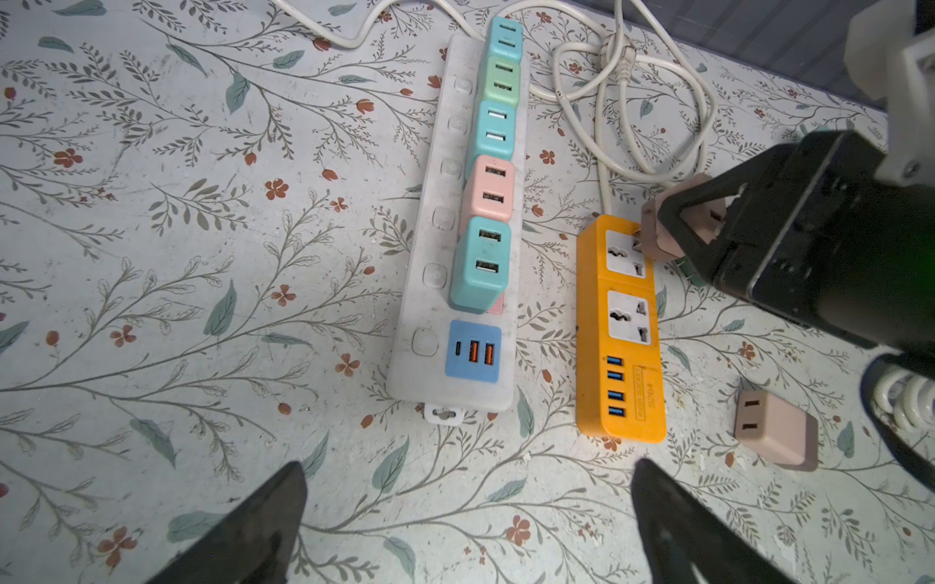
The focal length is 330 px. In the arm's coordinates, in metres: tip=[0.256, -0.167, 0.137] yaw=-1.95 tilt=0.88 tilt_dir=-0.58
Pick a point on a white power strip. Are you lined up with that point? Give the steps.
White power strip: pixel (417, 382)
Going straight down, the gripper lands at: (420, 453)
Gap right in the image ≈ -0.007 m
Gap up in the image ≈ 0.037 m
Image right, in the arm's axes = (cos(yaw), sin(yaw)) = (cos(-1.95), sin(-1.95)) = (-0.370, -0.929)
Image up, in the arm's axes = (-sin(yaw), cos(yaw)) = (0.929, -0.370)
Move = gap right × image right + gap up × image up = -0.007 × (-0.370, -0.929) + 0.037 × (0.929, -0.370) = (0.037, -0.007) m
Target = tip + move = (0.256, -0.167) + (0.037, -0.007) = (0.293, -0.174) m
Length of the move = √(0.037² + (-0.007)²) = 0.038 m
Lined up (within 0.02 m)? 0.038 ≥ 0.02, so no
